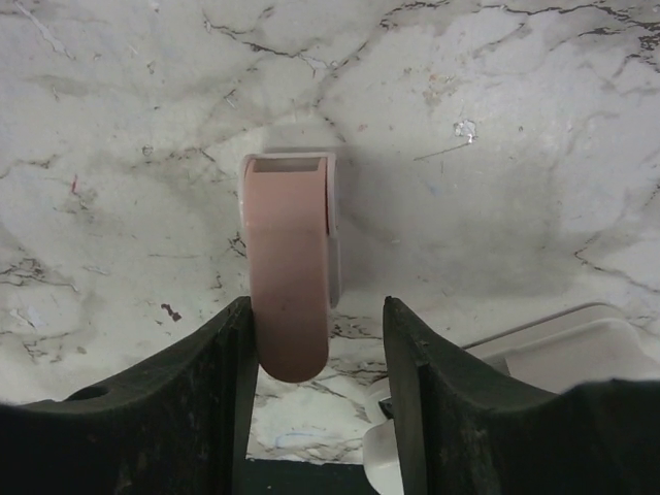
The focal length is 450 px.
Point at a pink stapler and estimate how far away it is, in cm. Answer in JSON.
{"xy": [287, 268], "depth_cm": 12.6}
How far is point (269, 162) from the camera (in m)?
0.131
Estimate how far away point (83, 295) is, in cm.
18.3
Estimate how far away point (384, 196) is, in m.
0.149
